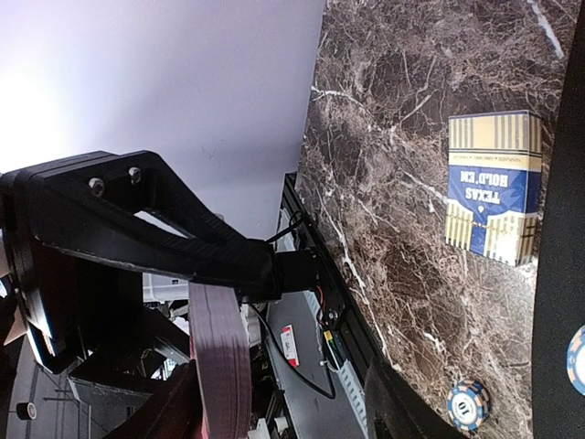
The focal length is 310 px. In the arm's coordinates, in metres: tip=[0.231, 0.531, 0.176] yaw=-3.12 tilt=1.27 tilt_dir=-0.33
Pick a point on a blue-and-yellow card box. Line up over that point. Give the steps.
Blue-and-yellow card box: at (494, 146)
Spot straight below the gripper: (538, 294)
Gap right in the image ≈ -0.029 m
Gap up in the image ≈ 0.088 m
Image right, in the arm's axes = (cos(yaw), sin(yaw)) = (cos(-3.12), sin(-3.12)) = (-1.000, -0.022)
Image up, in the arm's axes = (-sin(yaw), cos(yaw)) = (0.022, -1.000)
Move = gap right × image right + gap up × image up = -0.029 × (-1.000, -0.022) + 0.088 × (0.022, -1.000) = (0.031, -0.087) m
Goal = tip + move = (0.231, 0.531) + (0.031, -0.087) = (0.262, 0.444) m
Distance to move = √(0.031² + (-0.087)²) = 0.092 m
Already lined up (within 0.02 m)? 0.092 ≥ 0.02, so no
